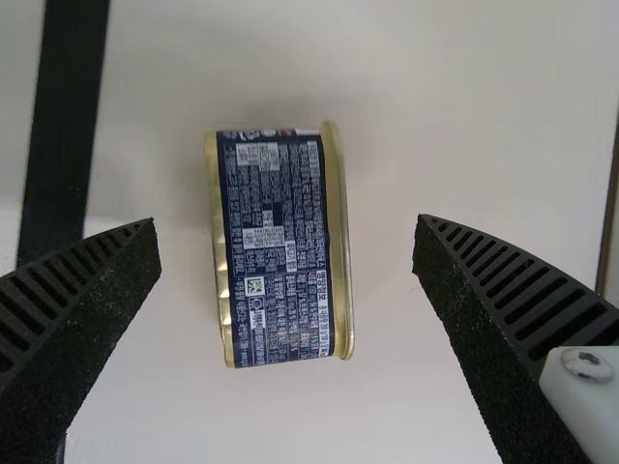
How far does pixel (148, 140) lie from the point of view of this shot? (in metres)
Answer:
About 0.163 m.
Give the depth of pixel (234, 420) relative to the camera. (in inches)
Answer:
Roughly 7.7 in from the viewpoint.
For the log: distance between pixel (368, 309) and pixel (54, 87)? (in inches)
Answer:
Looks like 6.9 in.
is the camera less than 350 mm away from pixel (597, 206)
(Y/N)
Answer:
Y.
